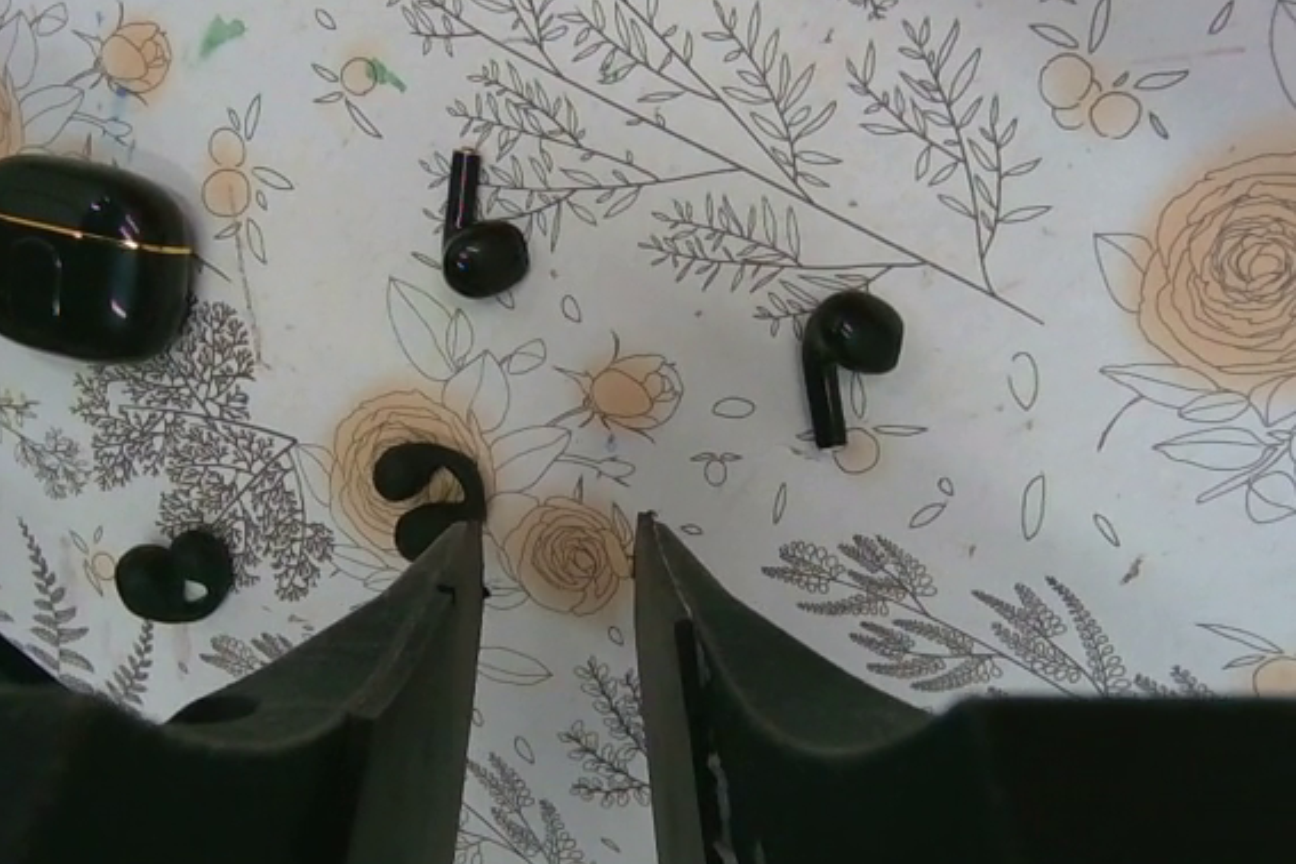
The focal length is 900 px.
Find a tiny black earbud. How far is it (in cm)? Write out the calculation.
Position in the image: (177, 584)
Edges: (121, 597), (231, 564)
Size in pixels = sqrt((231 - 121)**2 + (597 - 564)**2) = 115 px
Physical size ~ 2.6 cm
Distance from the camera = focal length * physical size / size in pixels = 900 * 2.6 / 115 = 20.3 cm
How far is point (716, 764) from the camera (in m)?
0.07
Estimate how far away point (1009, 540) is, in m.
0.17
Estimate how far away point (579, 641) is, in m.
0.20
